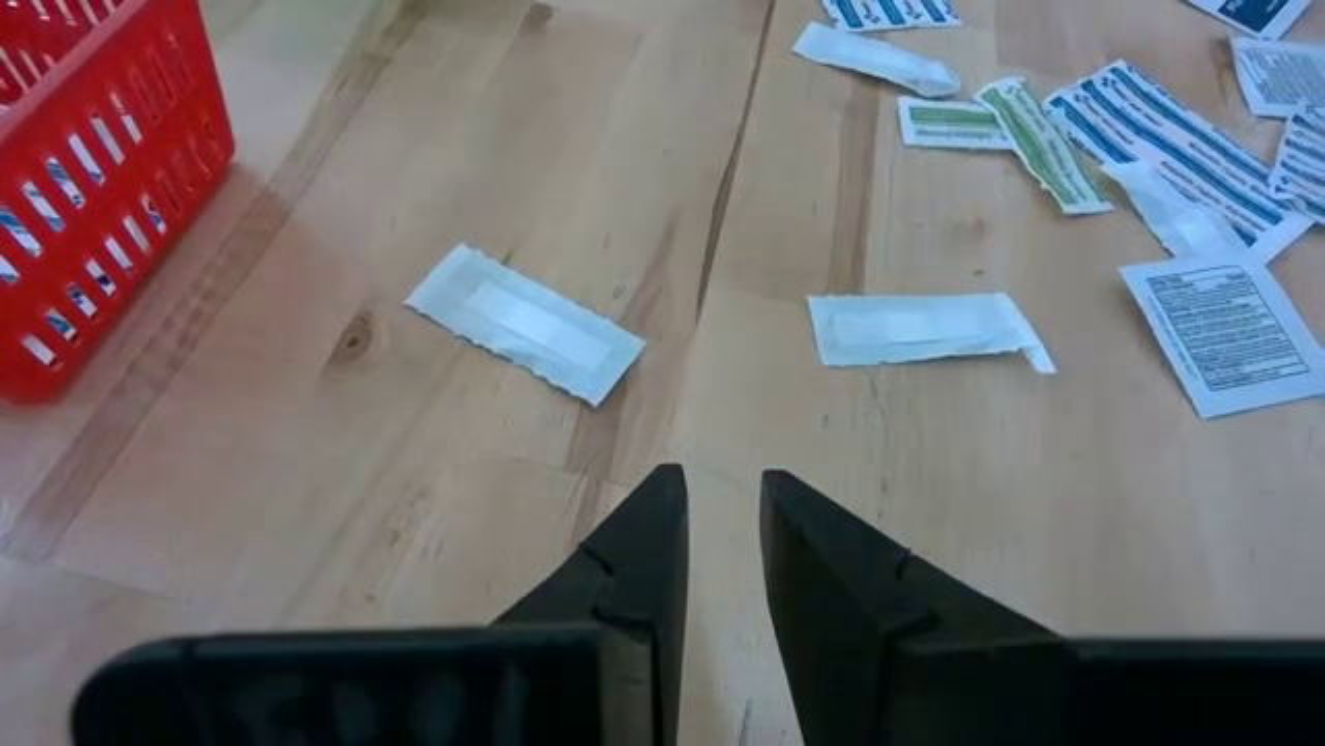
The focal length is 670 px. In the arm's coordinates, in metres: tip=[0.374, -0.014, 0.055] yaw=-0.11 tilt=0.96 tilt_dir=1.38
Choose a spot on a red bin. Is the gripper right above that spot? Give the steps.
Red bin: at (116, 137)
Where the gripper would land: (692, 582)
Gap right in the picture ~ -0.133 m
Gap up in the picture ~ 0.081 m
Picture right, in the arm's axes = (cos(yaw), sin(yaw)) = (cos(-0.11), sin(-0.11)) = (0.994, -0.110)
Picture up, in the arm's axes = (-sin(yaw), cos(yaw)) = (0.110, 0.994)
Move = gap right * picture right + gap up * picture up = -0.133 * (0.994, -0.110) + 0.081 * (0.110, 0.994) = (-0.123, 0.095) m
Goal = tip + move = (0.374, -0.014) + (-0.123, 0.095) = (0.251, 0.081) m
Length of the move = sqrt((-0.123)**2 + 0.095**2) = 0.155 m
Lined up (within 0.02 m)? 0.155 >= 0.02, so no
